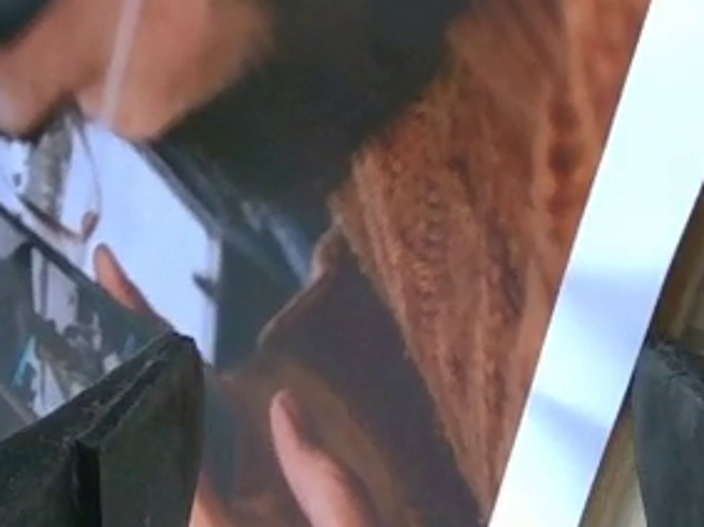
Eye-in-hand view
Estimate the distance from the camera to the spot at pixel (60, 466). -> 9.8 cm
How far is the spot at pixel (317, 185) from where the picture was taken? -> 20.3 cm
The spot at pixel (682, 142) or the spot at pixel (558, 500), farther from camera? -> the spot at pixel (558, 500)
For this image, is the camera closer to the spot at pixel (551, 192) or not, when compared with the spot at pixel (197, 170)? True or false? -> true
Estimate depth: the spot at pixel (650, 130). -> 14.4 cm
